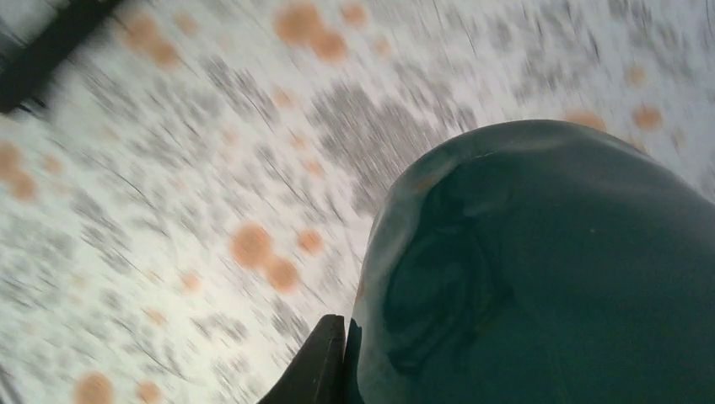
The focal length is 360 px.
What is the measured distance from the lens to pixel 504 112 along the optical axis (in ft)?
1.04

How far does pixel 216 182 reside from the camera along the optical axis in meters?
0.34

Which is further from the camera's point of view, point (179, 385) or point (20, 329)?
point (20, 329)

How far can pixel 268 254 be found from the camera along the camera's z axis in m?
0.33

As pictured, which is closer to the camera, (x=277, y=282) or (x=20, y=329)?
(x=277, y=282)

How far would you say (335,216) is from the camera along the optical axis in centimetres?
32.6

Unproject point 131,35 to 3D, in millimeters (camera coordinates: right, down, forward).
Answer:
(-239, -178, 376)

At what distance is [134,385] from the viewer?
1.086ft

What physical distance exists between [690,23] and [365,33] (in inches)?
10.97

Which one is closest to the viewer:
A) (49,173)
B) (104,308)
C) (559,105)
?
(559,105)

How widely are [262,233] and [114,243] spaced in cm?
15.2

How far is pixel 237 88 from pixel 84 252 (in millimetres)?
221

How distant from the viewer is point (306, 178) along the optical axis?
33.3cm

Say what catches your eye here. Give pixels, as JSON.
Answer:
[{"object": "mug", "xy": [549, 269]}]

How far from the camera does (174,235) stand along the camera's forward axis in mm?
343

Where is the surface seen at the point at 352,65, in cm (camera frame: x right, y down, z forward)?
(-0.7, -13.2, 34.1)

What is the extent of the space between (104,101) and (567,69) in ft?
1.48

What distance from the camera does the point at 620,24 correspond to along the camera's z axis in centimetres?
31.3
